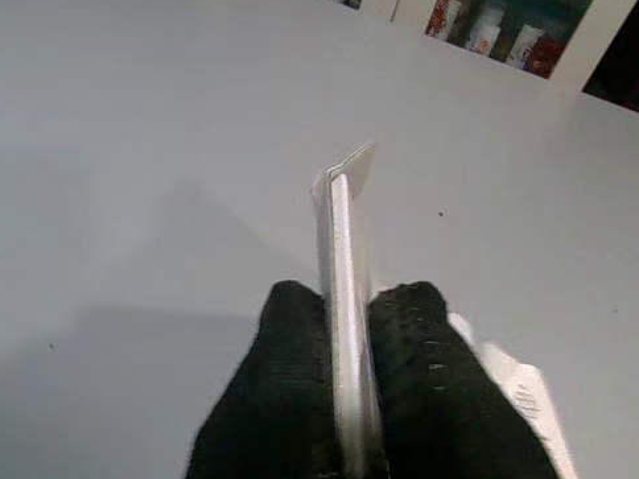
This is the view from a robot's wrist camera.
In this image, the depth of the point at x=79, y=339 is roughly 15.2 centimetres.
Looking through the camera, the point at x=341, y=260 is about 8.6 centimetres away.
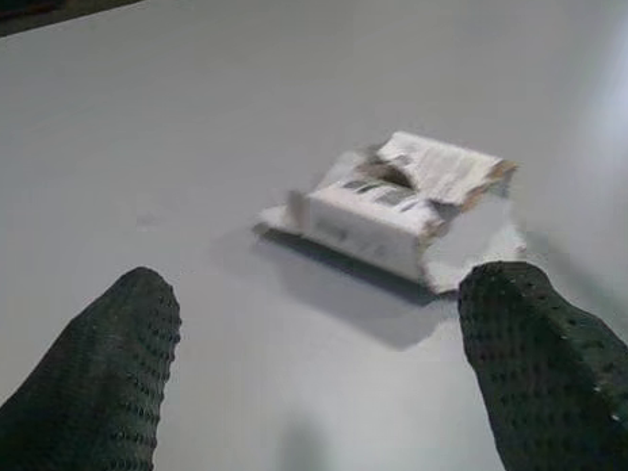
In this image, the depth of the point at x=571, y=333 is roughly 7.3 centimetres.
Looking through the camera, the point at x=194, y=237 is about 28.3 centimetres away.
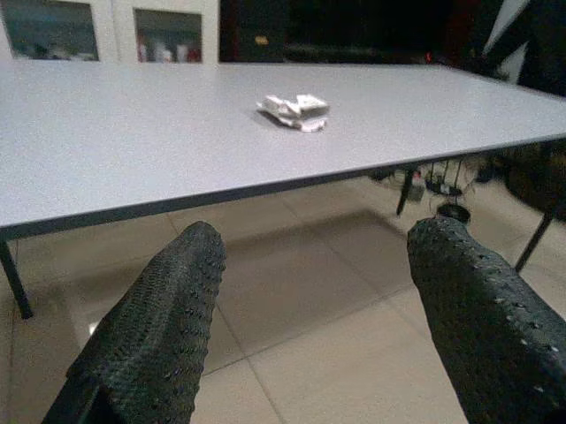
In this image, the depth of the point at x=157, y=190 is roughly 37.9 centimetres.
Looking through the camera, the point at x=130, y=312 is about 6.4 centimetres away.
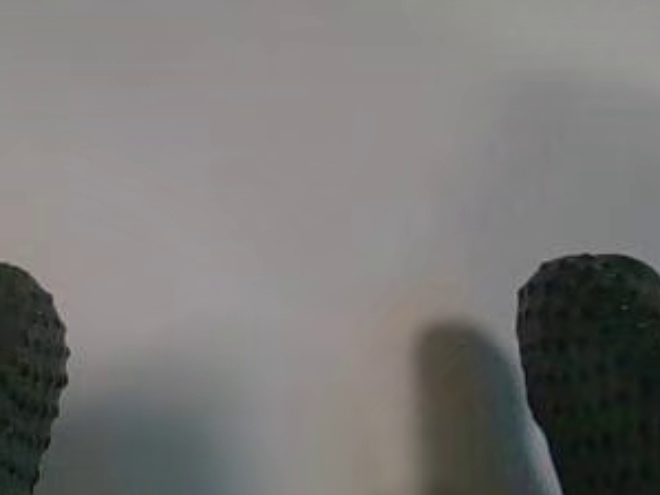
In this image, the depth of the point at x=621, y=370 is roughly 8.2 centimetres.
Looking through the camera, the point at x=579, y=405 is about 9.1 centimetres away.
